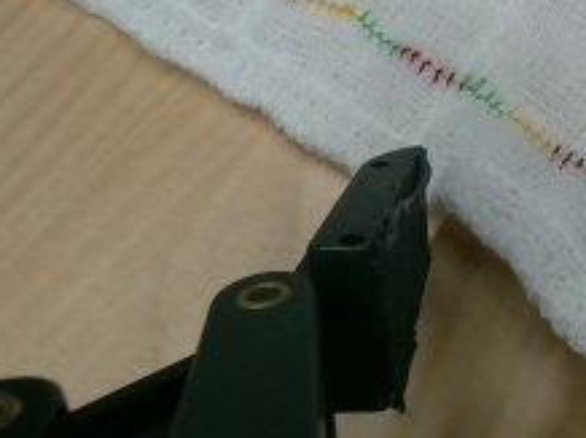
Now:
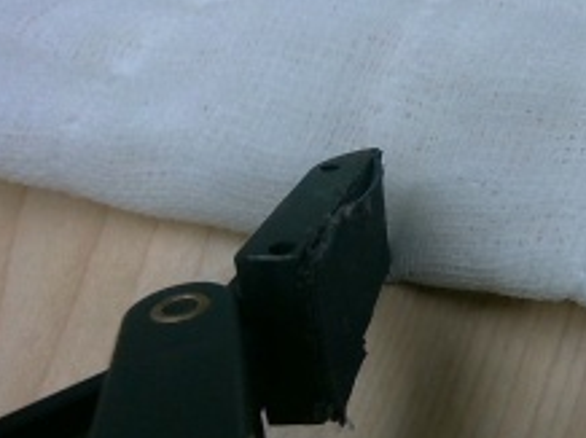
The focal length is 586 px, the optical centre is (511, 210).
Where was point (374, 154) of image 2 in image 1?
on the gripper
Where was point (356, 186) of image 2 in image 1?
on the gripper
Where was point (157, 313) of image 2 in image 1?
on the gripper
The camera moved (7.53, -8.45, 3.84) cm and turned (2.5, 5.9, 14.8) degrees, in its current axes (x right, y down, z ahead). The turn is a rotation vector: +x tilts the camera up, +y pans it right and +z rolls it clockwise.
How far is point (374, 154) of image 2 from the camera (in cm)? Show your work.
Match in image 1: it moves with the camera, so can't triangulate
Depth ≈ 8.9 cm
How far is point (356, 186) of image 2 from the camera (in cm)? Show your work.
Match in image 1: it moves with the camera, so can't triangulate
Depth ≈ 8.2 cm
